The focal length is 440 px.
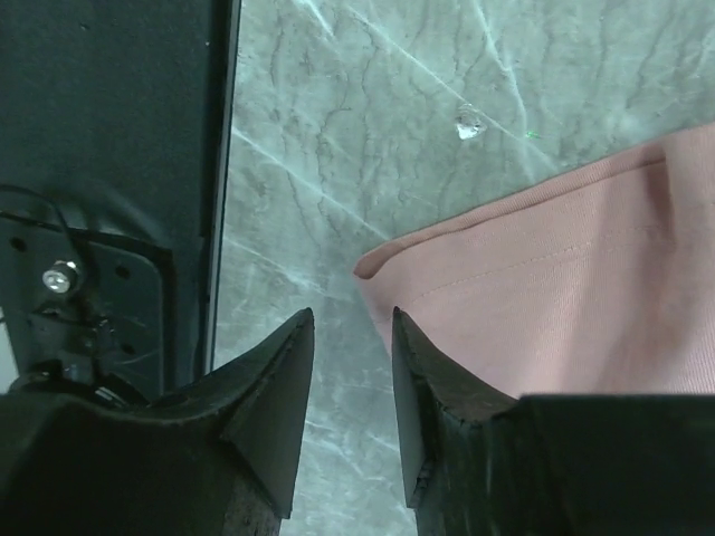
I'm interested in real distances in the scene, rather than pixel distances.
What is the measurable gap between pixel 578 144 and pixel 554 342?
0.255 ft

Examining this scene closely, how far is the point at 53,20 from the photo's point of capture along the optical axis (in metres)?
0.128

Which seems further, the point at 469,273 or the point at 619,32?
the point at 469,273

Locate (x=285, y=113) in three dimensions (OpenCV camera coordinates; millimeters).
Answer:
(-25, -48, 137)

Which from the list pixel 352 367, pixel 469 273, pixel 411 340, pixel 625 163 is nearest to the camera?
pixel 411 340

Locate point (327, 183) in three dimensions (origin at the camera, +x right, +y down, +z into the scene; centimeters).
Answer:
(-1.3, -2.8, 14.8)

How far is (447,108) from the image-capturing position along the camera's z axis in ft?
0.431

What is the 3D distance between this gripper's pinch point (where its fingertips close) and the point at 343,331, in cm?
3.2

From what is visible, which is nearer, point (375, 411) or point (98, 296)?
point (98, 296)

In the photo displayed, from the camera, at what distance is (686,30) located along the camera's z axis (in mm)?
115

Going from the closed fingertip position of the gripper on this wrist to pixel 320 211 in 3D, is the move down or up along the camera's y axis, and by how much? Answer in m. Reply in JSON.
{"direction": "up", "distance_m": 0.037}

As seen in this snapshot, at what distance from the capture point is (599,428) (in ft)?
0.106

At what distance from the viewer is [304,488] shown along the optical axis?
0.242 metres

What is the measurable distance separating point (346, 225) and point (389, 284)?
0.092 feet

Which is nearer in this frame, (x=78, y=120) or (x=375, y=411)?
(x=78, y=120)

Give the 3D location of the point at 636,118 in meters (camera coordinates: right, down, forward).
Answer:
(0.079, -0.043, 0.127)

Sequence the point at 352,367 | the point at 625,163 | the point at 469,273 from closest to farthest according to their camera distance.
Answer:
the point at 625,163 < the point at 469,273 < the point at 352,367

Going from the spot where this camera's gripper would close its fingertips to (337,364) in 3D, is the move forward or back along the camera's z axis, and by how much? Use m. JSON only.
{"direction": "forward", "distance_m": 0.041}

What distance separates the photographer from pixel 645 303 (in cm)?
15.6

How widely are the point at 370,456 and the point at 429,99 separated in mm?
172

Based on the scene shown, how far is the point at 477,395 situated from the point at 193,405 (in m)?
0.048

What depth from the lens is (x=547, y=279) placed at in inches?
6.19

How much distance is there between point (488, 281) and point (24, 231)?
0.177 meters

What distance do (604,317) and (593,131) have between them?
71 millimetres

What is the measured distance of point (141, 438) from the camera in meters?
0.045

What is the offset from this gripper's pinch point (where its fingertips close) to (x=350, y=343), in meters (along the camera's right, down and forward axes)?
(-0.001, 0.014, 0.034)

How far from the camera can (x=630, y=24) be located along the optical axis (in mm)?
115
